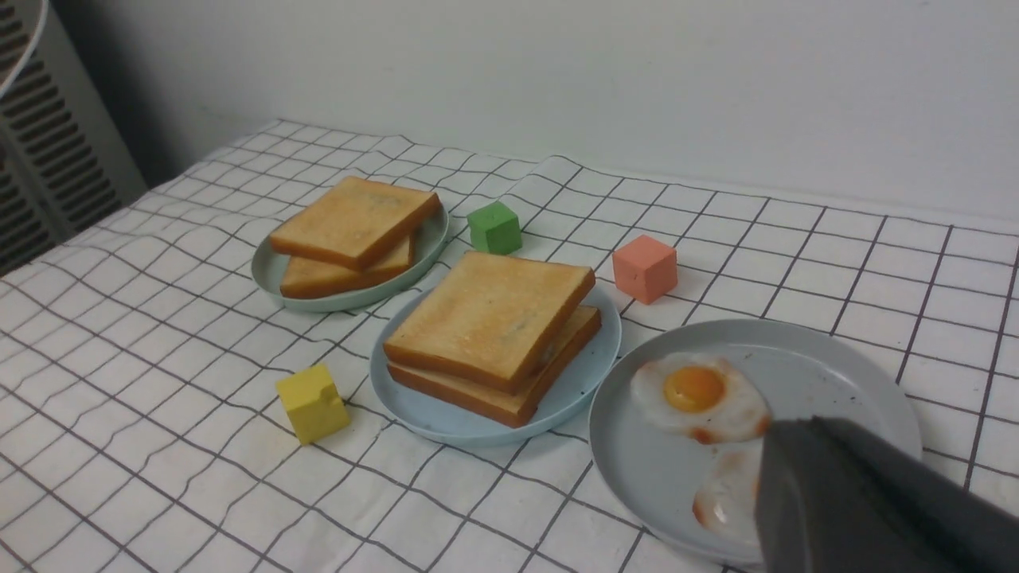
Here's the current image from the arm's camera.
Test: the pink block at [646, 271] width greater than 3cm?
Yes
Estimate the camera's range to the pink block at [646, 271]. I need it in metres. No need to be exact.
0.55m
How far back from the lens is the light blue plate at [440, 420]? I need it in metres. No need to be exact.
0.50m
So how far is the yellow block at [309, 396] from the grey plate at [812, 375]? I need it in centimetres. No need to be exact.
34cm
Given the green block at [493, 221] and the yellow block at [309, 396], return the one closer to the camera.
The yellow block
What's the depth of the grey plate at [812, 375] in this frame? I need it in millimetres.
473mm
